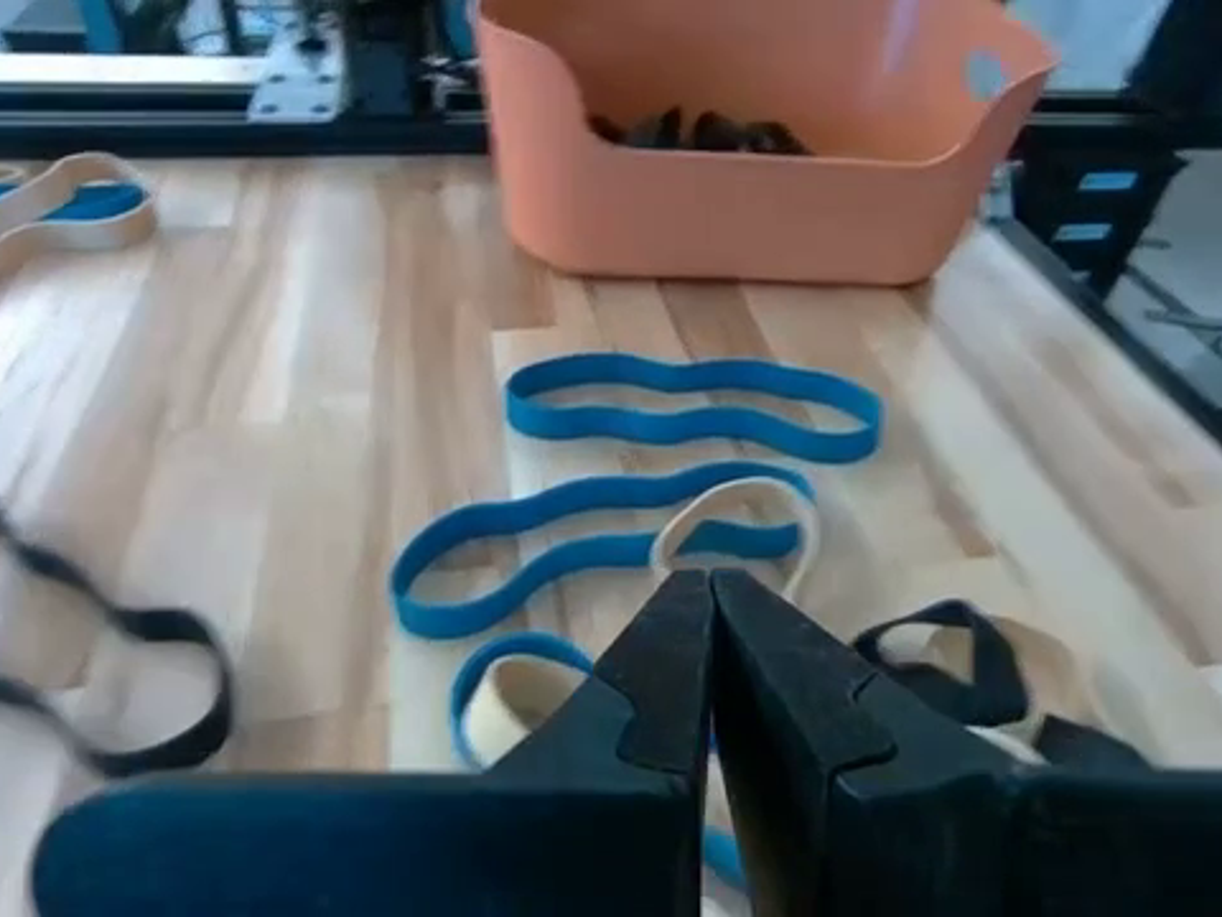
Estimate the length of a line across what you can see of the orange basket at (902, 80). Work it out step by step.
True size ~ 24.6 cm
Edge pixels: (495, 142), (1009, 142)
Size in the image = 1009 - 495 = 514 px
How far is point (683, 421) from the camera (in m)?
0.339
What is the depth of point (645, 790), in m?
0.035
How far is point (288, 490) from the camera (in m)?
0.306
